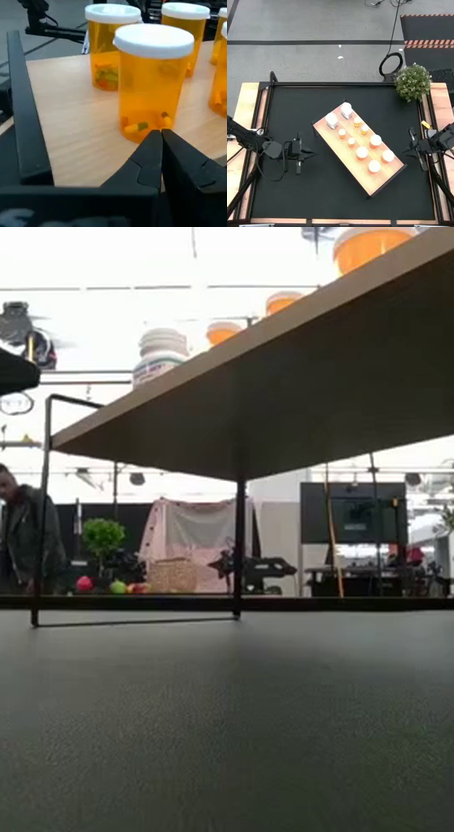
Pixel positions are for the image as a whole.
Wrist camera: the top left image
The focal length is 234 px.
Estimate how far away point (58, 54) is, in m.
3.03
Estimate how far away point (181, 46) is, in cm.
11.8
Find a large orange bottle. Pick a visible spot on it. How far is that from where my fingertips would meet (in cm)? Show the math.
Where the fingertips would meet: pixel (159, 137), depth ≈ 10.9 cm
Large orange bottle: pixel (152, 75), depth ≈ 12.5 cm
Forward = object depth - fingertip depth = 12.5 - 10.9 = 1.6 cm
Right of the fingertips ≈ -0.2 cm
Down from the fingertips ≈ -3.0 cm
Total distance = √(forward² + right² + down²) = √(1.6² + (-0.2)² + (-3.0)²) = 3.4 cm
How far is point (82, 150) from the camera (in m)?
0.14
